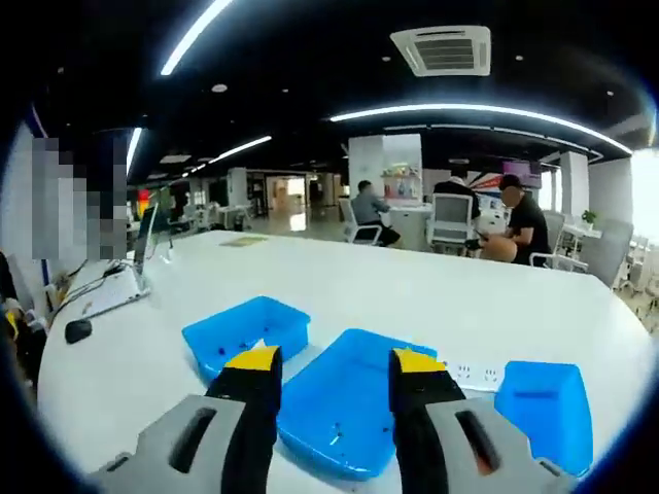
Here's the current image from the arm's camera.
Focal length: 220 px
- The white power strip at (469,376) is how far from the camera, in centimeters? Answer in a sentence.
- From the lens, the white power strip at (469,376) is about 21.5 cm away.
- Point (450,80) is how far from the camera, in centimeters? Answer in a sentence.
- From the lens, point (450,80) is about 194.0 cm away.
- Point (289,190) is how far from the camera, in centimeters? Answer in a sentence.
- From the lens, point (289,190) is about 441.4 cm away.
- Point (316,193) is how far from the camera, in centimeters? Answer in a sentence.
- From the lens, point (316,193) is about 449.0 cm away.
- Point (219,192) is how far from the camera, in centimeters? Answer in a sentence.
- From the lens, point (219,192) is about 452.6 cm away.
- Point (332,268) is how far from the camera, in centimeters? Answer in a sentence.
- From the lens, point (332,268) is about 67.2 cm away.
